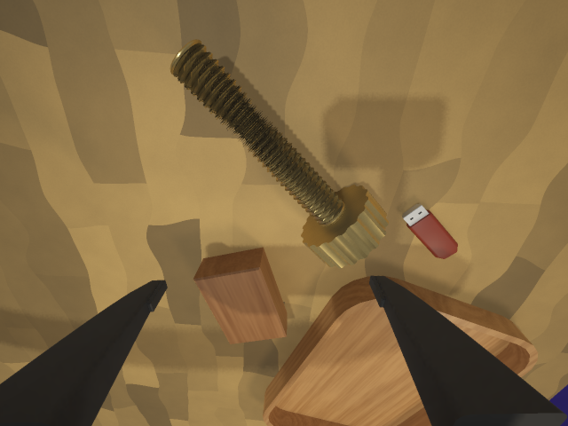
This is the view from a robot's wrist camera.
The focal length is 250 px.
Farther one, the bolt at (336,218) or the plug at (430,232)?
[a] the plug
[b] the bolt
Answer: [a] the plug
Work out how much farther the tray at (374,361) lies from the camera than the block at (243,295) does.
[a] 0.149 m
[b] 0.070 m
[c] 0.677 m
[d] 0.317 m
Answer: [b] 0.070 m
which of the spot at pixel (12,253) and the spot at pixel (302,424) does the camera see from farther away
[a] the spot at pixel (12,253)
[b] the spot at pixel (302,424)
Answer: [b] the spot at pixel (302,424)
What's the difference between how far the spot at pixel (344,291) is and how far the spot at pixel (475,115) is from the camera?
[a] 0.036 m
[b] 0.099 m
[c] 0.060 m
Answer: [c] 0.060 m
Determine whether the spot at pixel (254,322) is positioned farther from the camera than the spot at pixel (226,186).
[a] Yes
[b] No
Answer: [a] Yes
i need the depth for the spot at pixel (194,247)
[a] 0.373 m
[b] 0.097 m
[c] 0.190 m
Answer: [c] 0.190 m
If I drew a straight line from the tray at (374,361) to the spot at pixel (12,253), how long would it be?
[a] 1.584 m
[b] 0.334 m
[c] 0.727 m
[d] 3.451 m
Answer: [b] 0.334 m
